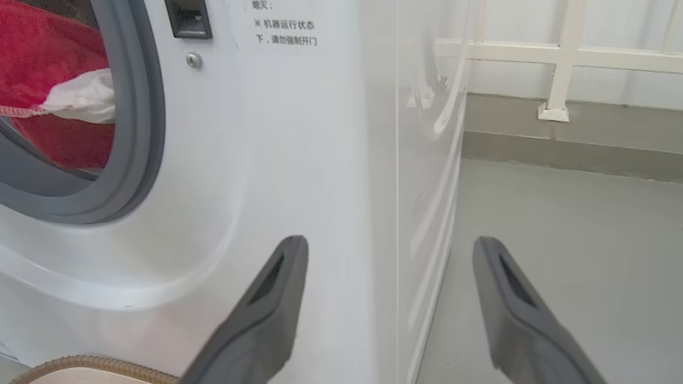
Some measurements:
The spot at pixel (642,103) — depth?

110.4 cm

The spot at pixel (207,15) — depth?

22.8 cm

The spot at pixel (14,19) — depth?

28.2 cm

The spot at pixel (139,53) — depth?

25.6 cm

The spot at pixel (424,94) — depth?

31.3 cm

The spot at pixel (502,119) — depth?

109.7 cm

